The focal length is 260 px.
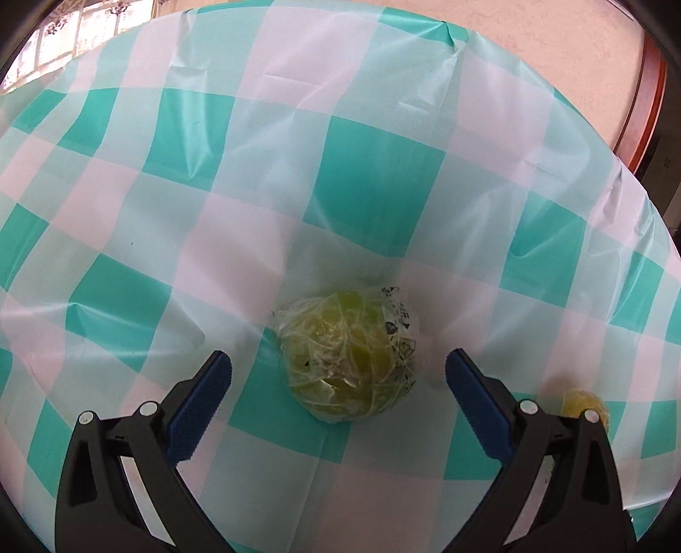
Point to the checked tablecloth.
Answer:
[375,183]

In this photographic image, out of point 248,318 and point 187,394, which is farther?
point 248,318

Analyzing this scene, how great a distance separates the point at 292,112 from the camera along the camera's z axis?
0.094 m

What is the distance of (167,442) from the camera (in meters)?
0.052

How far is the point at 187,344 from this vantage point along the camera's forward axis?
113mm

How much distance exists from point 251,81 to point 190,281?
0.331 ft

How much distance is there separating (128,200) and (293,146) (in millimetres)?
103

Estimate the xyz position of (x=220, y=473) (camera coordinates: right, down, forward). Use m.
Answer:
(-0.053, 0.086, 0.084)

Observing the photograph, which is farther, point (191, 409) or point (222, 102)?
point (222, 102)

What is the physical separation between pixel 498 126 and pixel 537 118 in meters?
0.025

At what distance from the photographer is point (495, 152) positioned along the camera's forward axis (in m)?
0.086

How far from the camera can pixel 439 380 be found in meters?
0.119

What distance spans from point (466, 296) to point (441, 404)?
56 mm

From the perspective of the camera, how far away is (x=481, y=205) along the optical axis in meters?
0.098

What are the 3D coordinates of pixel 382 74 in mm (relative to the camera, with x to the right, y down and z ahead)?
(17, -80, 78)

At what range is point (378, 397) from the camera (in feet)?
0.288

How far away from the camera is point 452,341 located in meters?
0.117
